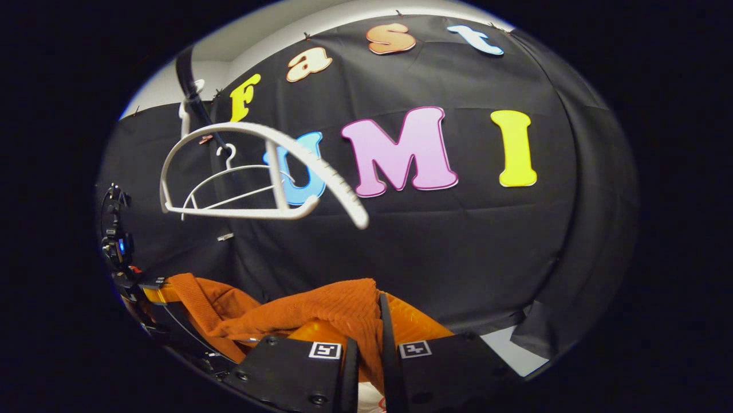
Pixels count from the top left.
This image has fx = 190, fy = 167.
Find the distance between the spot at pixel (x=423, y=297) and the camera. about 28.6 inches
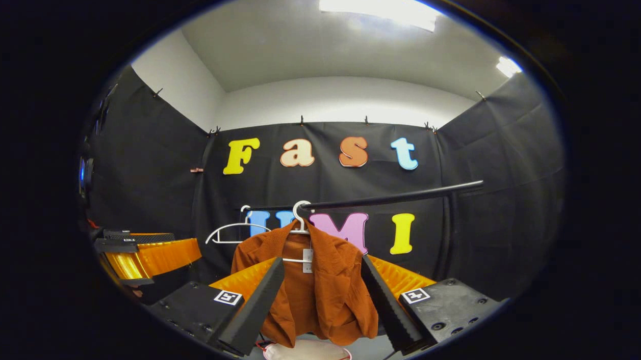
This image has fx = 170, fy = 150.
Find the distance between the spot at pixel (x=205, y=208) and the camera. about 37.7 inches
